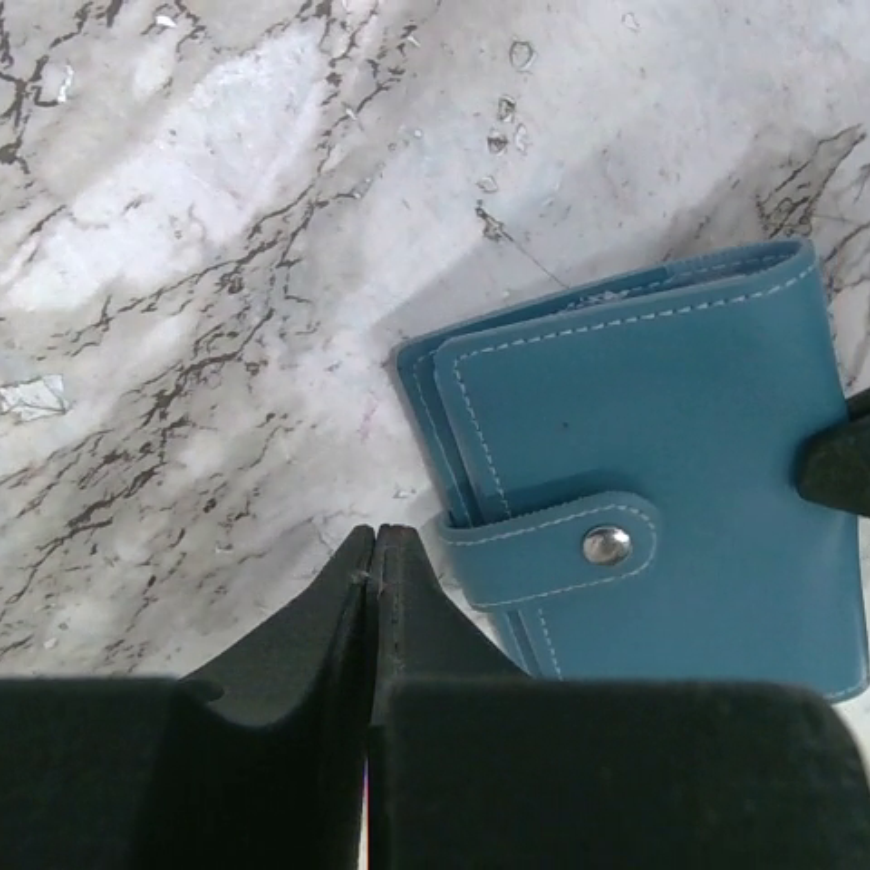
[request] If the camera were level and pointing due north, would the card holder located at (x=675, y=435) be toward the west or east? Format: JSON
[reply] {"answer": "east"}
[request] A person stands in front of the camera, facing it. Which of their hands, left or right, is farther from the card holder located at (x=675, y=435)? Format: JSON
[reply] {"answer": "right"}
